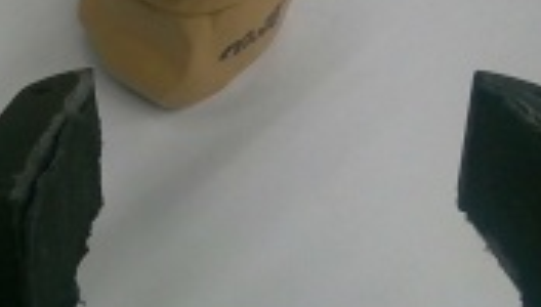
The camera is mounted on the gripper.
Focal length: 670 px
The camera is separated from the spot at pixel (13, 56) by 254 millimetres.
The estimated depth of the spot at pixel (530, 145) from the camera is 88 millimetres.
The depth of the spot at pixel (179, 118) is 257 millimetres.
A string stretched from the spot at pixel (204, 222) to the spot at pixel (530, 145) would measure 168 millimetres.
Going straight from the spot at pixel (164, 29) to the spot at pixel (422, 173) covers 117 millimetres.
